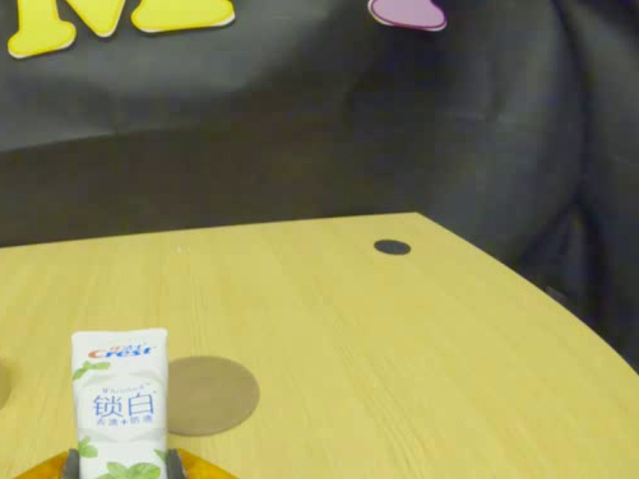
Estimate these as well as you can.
Q1. For the counter located at (461,378) and the toothpaste located at (119,443), whose distance to the camera is larger?
A1. the counter

Q2. am i right that the spot at (132,293) is further from camera than the spot at (346,456)
A2. yes

Q3. How far back from the lens is the spot at (194,345)?
A3. approximately 0.343m

Q4. What is the direct line distance between the toothpaste located at (119,443) and the counter located at (461,378)?
A4. approximately 0.306m

Q5. What's the depth to the spot at (357,338)?
A5. approximately 0.377m

Q6. Is the distance from the camera to the spot at (463,232) smaller than the distance from the camera to the spot at (304,187)?
A6. no

